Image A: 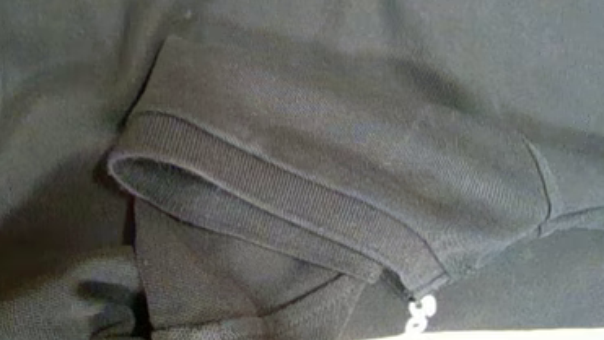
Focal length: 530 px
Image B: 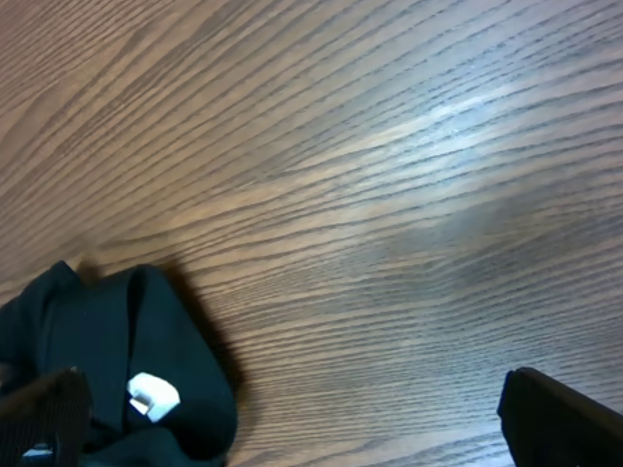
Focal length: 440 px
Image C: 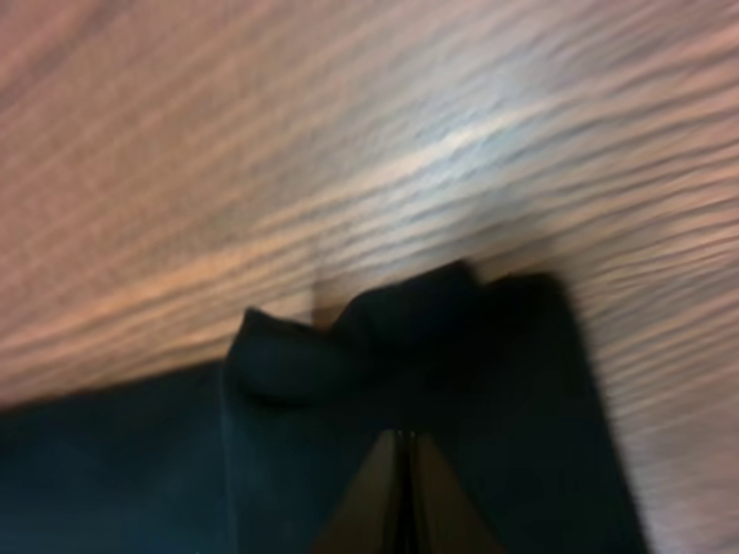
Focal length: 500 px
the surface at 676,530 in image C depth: 165 mm
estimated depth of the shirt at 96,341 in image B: 266 mm
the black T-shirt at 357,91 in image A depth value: 212 mm
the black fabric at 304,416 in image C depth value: 191 mm
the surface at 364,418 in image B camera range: 257 mm
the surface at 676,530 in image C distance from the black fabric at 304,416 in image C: 138 mm
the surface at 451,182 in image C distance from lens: 170 mm
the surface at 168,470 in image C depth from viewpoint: 204 mm
